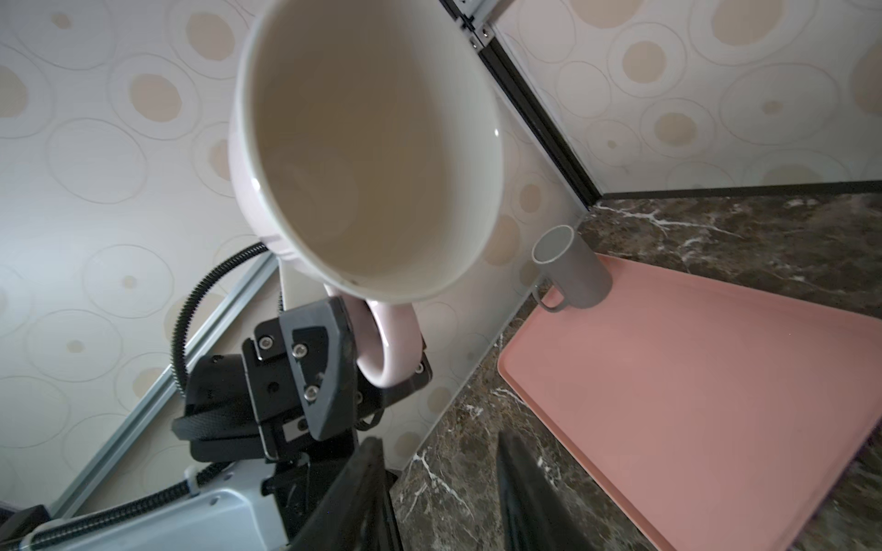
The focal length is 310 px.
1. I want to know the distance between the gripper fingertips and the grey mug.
About 41.9 cm from the grey mug.
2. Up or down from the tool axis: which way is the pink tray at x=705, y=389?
Shift down.
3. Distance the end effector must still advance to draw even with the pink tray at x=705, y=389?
The pink tray: 18.0 cm.
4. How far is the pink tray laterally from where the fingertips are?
Best guess: 29.0 cm to the right.
